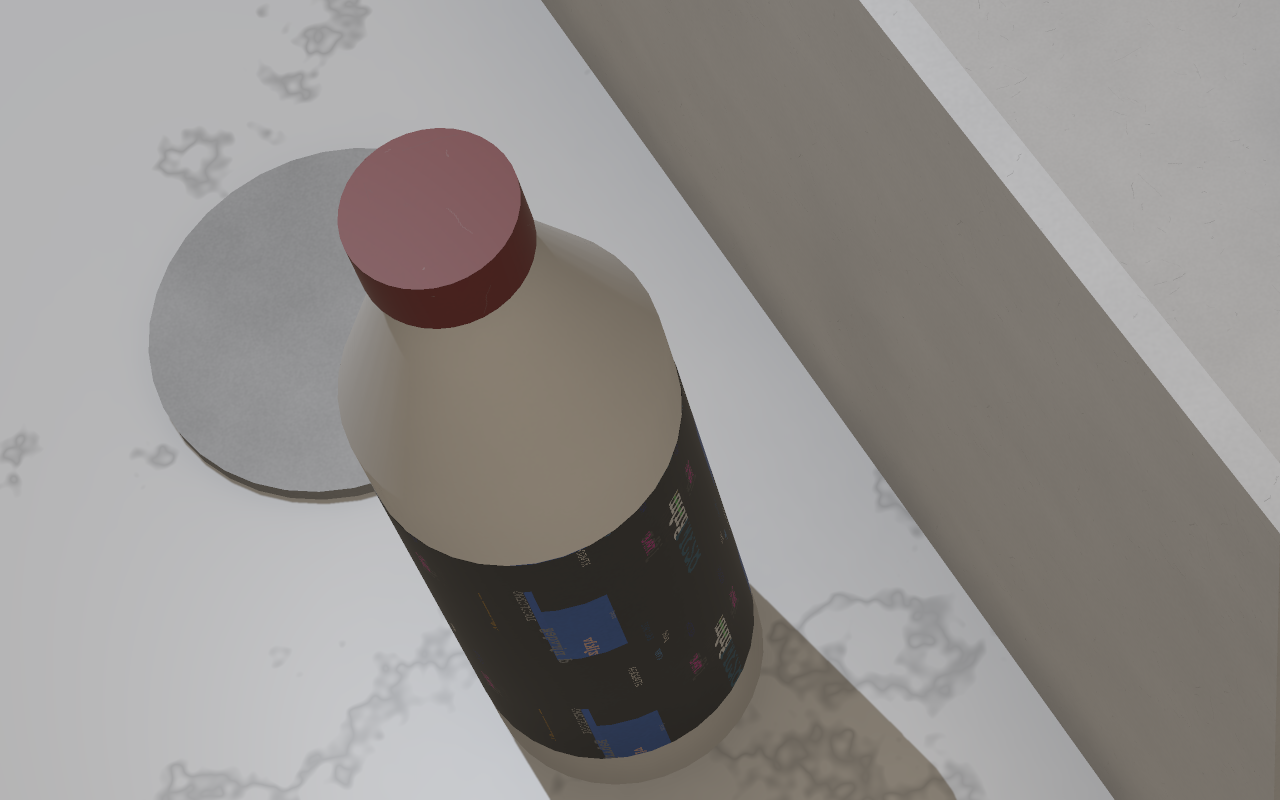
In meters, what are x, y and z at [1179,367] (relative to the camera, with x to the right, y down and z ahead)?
(0.073, -0.004, 0.430)

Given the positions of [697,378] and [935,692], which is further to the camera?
[697,378]

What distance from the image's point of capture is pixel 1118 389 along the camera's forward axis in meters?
0.452

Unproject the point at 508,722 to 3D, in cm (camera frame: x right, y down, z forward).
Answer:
(-2.7, 6.6, 65.0)

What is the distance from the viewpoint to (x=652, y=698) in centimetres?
61.8

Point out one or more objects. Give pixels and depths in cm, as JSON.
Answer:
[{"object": "bottle", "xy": [542, 465], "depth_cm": 53.5}]

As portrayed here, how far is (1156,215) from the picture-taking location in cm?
69.0

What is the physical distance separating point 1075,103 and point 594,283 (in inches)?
8.03

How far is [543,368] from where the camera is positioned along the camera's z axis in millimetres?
526

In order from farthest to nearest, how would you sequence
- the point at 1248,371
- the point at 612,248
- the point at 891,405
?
the point at 612,248 → the point at 1248,371 → the point at 891,405

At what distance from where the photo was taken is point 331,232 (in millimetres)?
722

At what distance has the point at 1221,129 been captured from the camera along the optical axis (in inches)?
27.44

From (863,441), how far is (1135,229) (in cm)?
7.7

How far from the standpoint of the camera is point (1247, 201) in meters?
0.688

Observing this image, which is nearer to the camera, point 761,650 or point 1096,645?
point 1096,645

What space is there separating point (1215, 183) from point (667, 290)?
12.2 centimetres

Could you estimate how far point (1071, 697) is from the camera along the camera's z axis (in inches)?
24.24

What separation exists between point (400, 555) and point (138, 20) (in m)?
0.163
